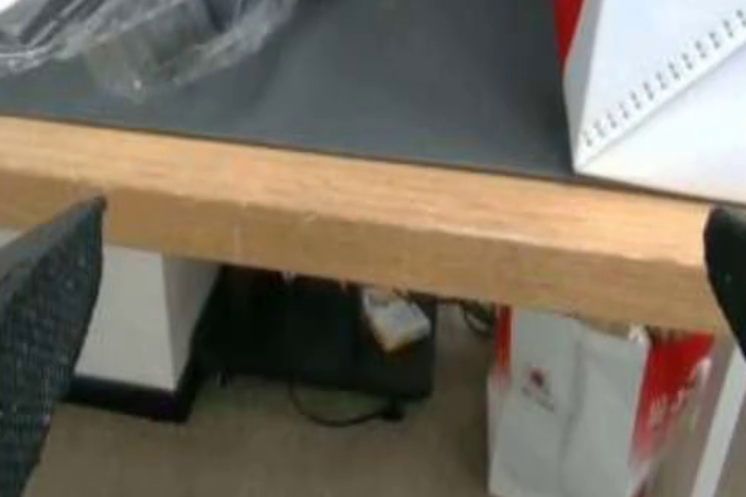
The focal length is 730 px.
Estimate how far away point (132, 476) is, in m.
1.21
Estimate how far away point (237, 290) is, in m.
1.44
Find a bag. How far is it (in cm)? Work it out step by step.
Pixel: (585, 402)
Endpoints: (488, 415), (666, 446)
Size in the image = √((666 - 488)² + (446 - 415)²) = 181 px
Real size ≈ 26.1 cm
Depth = focal length × real size / size in the image = 730 × 26.1 / 181 = 105.3 cm
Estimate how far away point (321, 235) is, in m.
0.27
